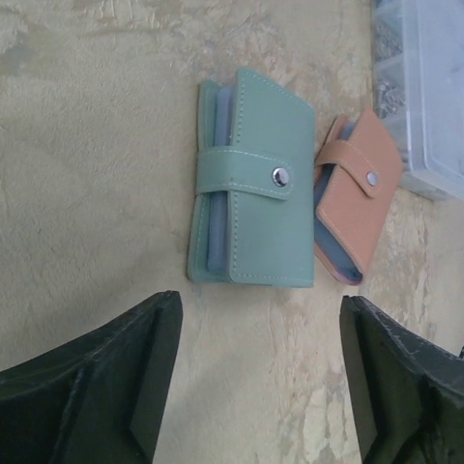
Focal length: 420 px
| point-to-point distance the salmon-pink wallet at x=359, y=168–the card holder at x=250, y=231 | 0.105 meters |
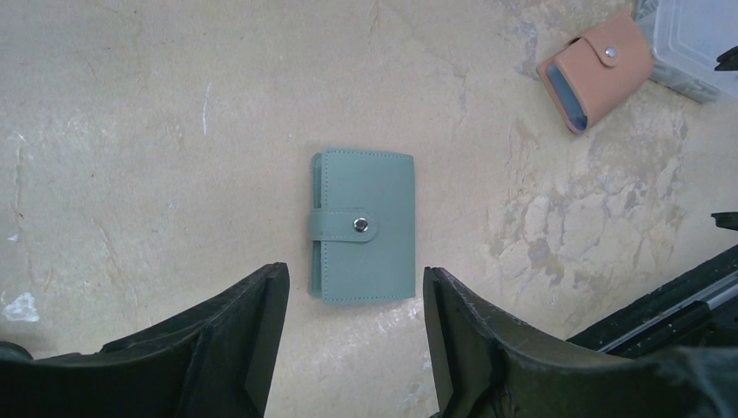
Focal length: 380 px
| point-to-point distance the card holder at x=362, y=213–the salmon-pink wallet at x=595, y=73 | 0.252 meters |
